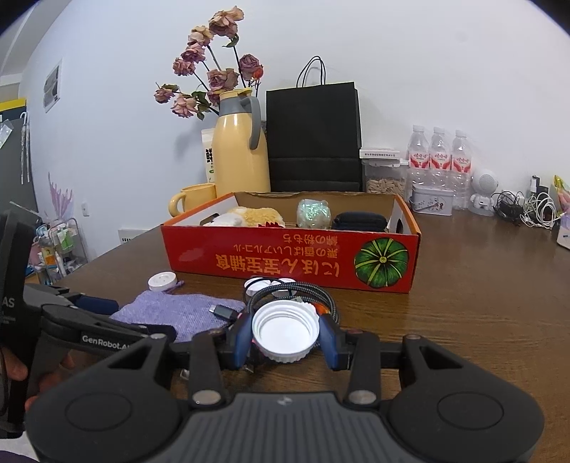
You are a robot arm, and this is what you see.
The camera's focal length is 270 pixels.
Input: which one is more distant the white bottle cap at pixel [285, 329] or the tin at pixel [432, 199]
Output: the tin
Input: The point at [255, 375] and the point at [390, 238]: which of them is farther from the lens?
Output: the point at [390, 238]
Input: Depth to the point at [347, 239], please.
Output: 0.269 m
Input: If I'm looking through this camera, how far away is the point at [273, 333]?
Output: 0.136 m
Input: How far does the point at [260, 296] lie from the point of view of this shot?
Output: 0.260 m
